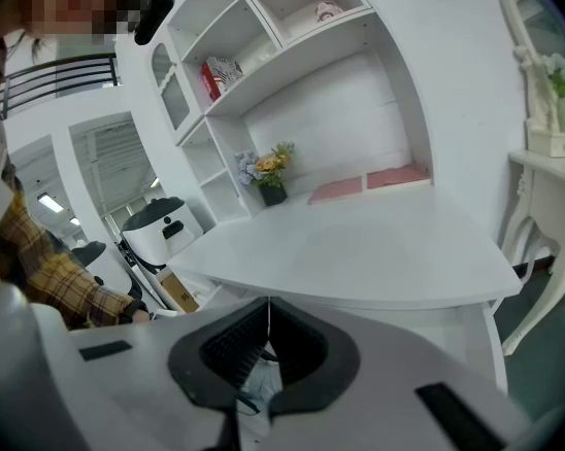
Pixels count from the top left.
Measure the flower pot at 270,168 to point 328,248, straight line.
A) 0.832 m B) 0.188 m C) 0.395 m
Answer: C) 0.395 m
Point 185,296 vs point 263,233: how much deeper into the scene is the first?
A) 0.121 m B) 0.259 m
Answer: B) 0.259 m
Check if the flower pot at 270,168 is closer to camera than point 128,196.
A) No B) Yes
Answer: B) Yes
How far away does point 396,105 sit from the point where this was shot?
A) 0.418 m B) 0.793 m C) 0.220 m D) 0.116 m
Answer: A) 0.418 m
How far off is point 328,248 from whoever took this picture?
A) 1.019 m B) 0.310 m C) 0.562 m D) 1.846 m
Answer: B) 0.310 m
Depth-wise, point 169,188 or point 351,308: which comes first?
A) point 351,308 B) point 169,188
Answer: A) point 351,308
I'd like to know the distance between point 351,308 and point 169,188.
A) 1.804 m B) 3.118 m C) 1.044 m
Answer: A) 1.804 m
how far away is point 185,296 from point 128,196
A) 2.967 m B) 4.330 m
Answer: B) 4.330 m
